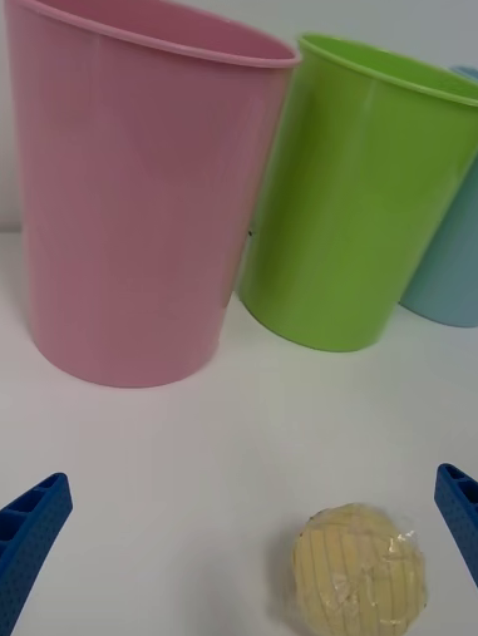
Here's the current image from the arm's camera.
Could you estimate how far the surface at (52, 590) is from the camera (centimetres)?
23.8 cm

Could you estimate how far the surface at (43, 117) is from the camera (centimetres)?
26.0 cm

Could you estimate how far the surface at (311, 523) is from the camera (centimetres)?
25.1 cm

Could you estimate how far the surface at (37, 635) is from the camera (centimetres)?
22.1 cm

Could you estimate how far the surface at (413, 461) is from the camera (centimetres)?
35.4 cm

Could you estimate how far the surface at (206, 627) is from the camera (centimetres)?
23.6 cm

